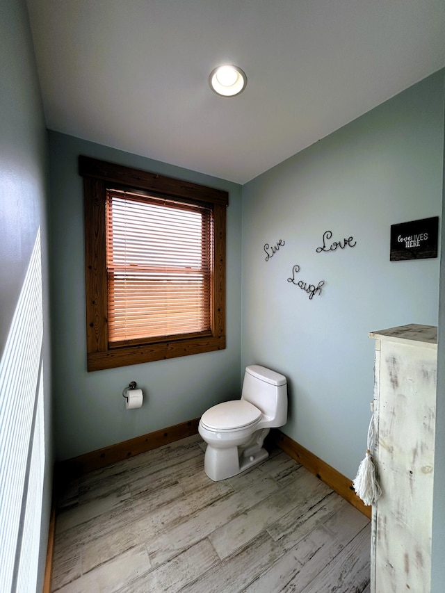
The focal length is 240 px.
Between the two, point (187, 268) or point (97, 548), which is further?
point (187, 268)

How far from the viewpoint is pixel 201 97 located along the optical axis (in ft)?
4.30

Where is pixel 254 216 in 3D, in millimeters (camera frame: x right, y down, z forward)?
(313, -775, 2305)

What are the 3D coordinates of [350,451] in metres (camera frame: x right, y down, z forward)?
(0.84, 1.02, 1.56)

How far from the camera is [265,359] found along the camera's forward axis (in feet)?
7.25

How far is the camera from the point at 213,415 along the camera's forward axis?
6.00ft

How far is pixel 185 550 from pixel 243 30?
2.49 meters

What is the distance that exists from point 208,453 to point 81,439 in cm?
96

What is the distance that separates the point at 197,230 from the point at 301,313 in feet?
3.97

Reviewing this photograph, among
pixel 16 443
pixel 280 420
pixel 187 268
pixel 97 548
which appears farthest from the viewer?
pixel 187 268

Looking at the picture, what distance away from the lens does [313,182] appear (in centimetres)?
174

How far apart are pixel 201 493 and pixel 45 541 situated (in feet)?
2.87

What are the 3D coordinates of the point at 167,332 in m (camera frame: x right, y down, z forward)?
(-0.49, 0.32, 2.12)

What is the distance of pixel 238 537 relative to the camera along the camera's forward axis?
134cm

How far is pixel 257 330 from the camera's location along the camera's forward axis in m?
2.31

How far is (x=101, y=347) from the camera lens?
1.82m

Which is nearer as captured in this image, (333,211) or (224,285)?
(333,211)

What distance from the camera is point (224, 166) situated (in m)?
2.08

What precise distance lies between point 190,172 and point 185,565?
2656mm

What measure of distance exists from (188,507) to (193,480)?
214 mm

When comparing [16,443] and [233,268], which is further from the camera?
[233,268]

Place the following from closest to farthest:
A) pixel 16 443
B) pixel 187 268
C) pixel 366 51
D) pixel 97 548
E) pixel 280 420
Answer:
pixel 16 443, pixel 366 51, pixel 97 548, pixel 280 420, pixel 187 268

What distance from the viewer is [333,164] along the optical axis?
1.61 metres
